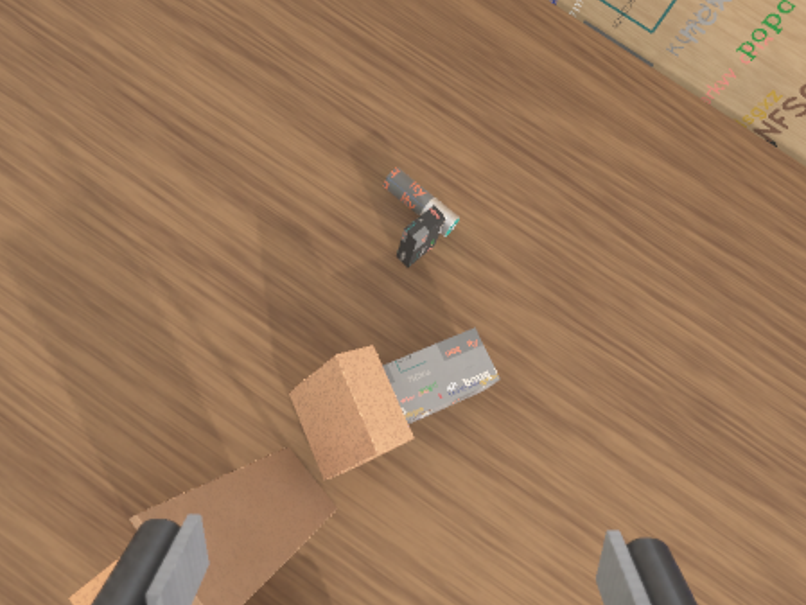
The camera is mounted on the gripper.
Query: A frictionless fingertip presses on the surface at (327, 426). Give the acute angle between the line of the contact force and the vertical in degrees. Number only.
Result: 60
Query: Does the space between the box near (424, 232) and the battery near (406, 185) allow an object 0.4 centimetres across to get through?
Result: Yes.
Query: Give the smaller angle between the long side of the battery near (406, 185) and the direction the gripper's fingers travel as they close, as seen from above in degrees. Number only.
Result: 37
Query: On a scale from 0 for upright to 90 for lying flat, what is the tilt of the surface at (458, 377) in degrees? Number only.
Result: 90
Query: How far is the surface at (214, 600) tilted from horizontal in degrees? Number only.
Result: 69
